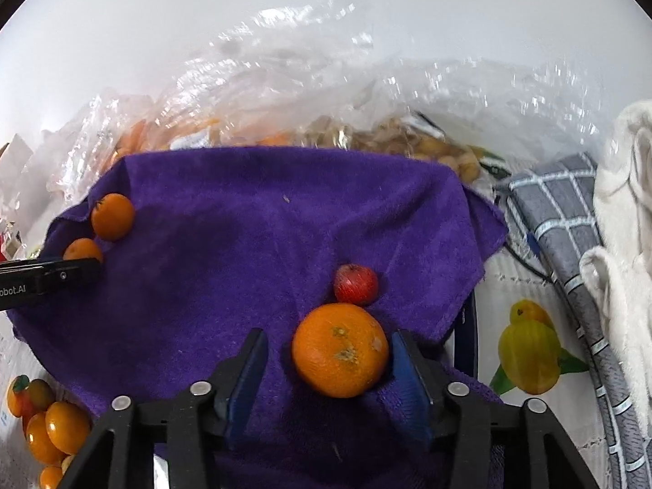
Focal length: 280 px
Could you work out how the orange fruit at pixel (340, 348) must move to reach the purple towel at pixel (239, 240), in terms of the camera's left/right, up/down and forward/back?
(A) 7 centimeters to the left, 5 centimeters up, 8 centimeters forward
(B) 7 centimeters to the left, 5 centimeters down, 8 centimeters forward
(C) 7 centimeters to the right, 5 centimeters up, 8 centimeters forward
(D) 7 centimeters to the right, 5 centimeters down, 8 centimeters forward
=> A
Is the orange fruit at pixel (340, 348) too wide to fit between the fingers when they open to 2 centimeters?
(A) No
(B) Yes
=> B
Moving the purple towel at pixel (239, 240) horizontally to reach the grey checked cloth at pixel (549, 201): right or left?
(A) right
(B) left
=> A
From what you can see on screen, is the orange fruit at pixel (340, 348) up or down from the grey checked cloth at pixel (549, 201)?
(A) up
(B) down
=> B
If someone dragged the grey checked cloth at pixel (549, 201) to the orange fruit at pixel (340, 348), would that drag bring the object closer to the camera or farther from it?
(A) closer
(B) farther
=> A
